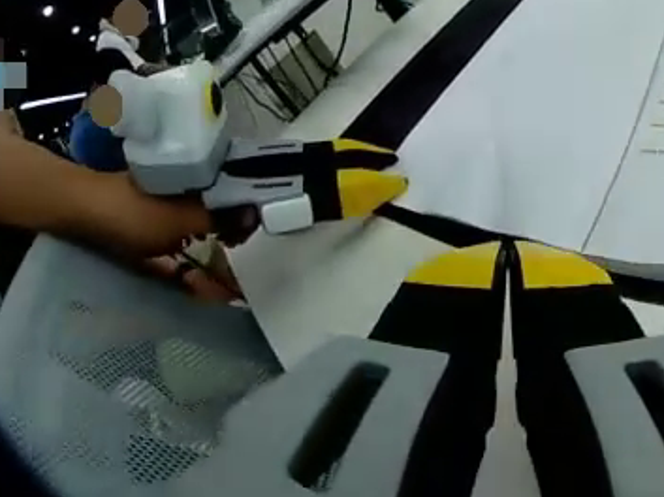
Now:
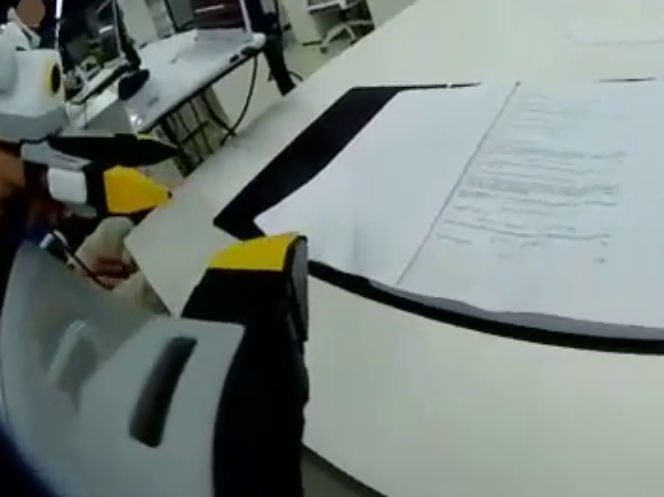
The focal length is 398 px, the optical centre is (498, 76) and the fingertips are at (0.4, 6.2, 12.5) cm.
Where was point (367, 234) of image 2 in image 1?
[525, 166]
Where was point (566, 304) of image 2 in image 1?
out of view
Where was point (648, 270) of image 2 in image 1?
out of view
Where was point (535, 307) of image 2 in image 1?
out of view
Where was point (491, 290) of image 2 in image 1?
out of view
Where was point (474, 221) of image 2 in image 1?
out of view
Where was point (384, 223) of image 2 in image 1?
[552, 144]
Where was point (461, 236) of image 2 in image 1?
out of view
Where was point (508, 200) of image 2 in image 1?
out of view
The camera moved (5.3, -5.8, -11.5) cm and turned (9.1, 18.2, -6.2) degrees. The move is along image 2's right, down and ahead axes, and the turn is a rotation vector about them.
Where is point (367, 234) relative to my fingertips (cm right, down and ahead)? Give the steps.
In image 1: (525, 166)
Lens distortion: too large to triangulate
Depth by eye ≈ 30.5 cm
Right of the camera ≈ -11.1 cm
Down from the camera ≈ 13.4 cm
From the fingertips = (right, down, depth) − fingertips = (-11.1, 13.4, 30.5) − (0.4, 6.2, 12.5) = (-11.5, 7.2, 18.0) cm
Between the fingers? no
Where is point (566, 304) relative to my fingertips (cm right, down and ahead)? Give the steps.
In image 1: out of view, so can't triangulate
Depth by eye ≈ 21.2 cm
Right of the camera ≈ 4.1 cm
Down from the camera ≈ 14.0 cm
From the fingertips = (right, down, depth) − fingertips = (4.1, 14.0, 21.2) − (0.4, 6.2, 12.5) = (3.7, 7.8, 8.7) cm
Between the fingers? no
